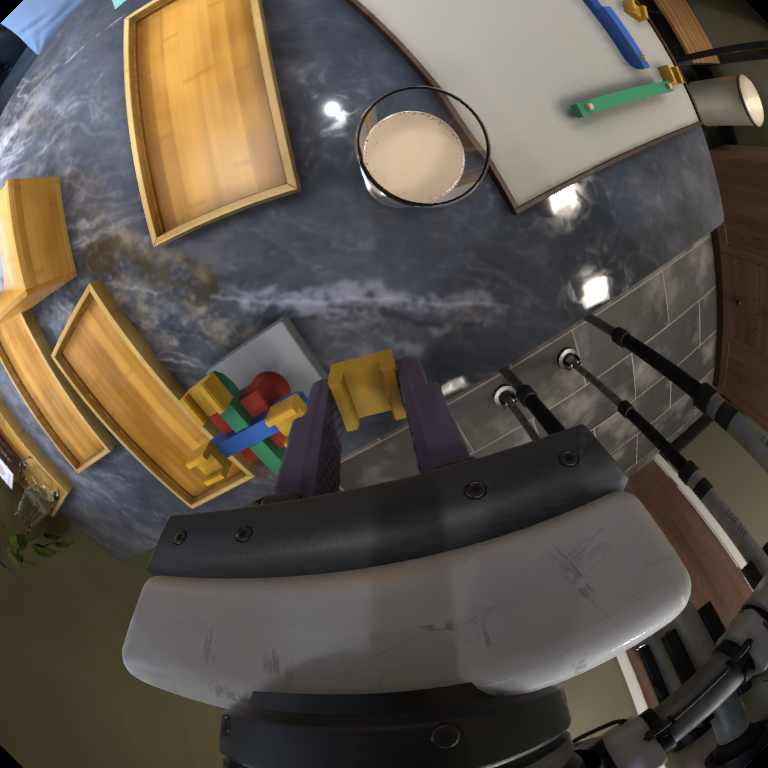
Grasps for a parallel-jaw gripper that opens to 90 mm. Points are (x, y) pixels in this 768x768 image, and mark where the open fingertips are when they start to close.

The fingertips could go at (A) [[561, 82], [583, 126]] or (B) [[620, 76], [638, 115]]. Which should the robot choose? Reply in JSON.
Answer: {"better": "B", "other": "off_balance"}

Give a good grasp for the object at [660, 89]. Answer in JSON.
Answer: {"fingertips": [[614, 83], [628, 111]]}

